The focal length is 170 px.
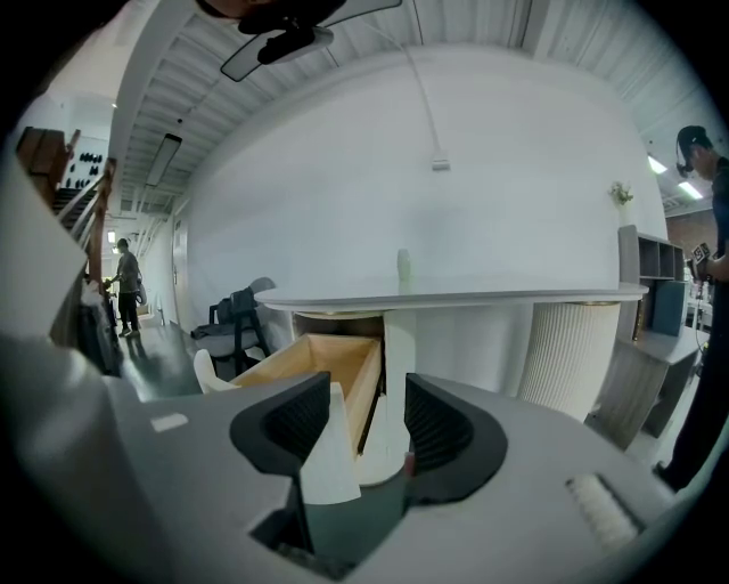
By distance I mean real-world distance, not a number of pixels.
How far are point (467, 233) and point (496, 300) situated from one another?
0.577 meters

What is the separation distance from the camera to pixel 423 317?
0.804 metres

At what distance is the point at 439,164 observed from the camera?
0.680 m

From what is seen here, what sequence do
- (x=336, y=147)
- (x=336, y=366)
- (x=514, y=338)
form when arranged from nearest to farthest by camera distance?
(x=336, y=366) → (x=514, y=338) → (x=336, y=147)

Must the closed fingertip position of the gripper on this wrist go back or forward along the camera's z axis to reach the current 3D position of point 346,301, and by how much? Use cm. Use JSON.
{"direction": "forward", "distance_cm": 16.8}

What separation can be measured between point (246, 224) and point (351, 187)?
3.063 ft

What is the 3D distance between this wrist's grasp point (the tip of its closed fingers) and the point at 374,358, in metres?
0.253

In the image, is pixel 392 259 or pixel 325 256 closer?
pixel 392 259

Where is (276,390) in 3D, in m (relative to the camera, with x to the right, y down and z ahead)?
(-0.047, 0.053, 0.079)

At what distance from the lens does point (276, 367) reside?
345 mm

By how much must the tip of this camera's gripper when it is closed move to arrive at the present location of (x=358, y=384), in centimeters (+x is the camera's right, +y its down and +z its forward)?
(-0.3, 9.4, 14.3)

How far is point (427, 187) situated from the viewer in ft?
2.399

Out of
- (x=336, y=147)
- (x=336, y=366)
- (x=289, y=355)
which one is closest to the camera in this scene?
(x=289, y=355)

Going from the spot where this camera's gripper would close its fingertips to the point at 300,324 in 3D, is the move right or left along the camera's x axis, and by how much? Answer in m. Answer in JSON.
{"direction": "left", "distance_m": 0.174}

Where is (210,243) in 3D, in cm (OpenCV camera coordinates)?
(-163.5, -50.5, 142.4)

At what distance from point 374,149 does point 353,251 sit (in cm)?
58.6

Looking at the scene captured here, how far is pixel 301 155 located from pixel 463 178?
3.304 feet

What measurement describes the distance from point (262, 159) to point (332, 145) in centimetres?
67.8

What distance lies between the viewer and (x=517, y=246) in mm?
625

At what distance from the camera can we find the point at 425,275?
789 millimetres

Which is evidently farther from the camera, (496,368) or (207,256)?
(207,256)

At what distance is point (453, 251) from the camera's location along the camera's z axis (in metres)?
0.731

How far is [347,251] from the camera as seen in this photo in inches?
35.68

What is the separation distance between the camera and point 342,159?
852 mm

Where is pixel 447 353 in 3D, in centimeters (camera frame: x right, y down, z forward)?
(41.3, 30.9, 78.1)

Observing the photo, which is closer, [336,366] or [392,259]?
[336,366]

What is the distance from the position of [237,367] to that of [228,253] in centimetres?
107.9
